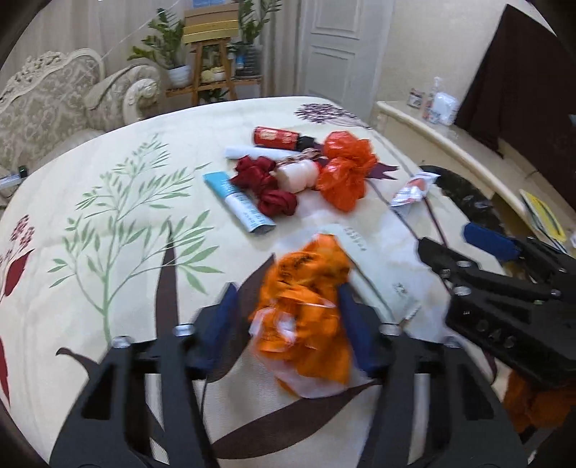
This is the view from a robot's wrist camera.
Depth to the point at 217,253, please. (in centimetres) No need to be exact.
15 centimetres
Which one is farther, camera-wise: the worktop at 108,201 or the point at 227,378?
the worktop at 108,201
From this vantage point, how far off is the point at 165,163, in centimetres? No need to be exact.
22 centimetres
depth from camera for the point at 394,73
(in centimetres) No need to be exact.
110 centimetres
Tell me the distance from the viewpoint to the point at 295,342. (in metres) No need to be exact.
0.09 metres
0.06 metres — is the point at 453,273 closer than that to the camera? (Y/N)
N
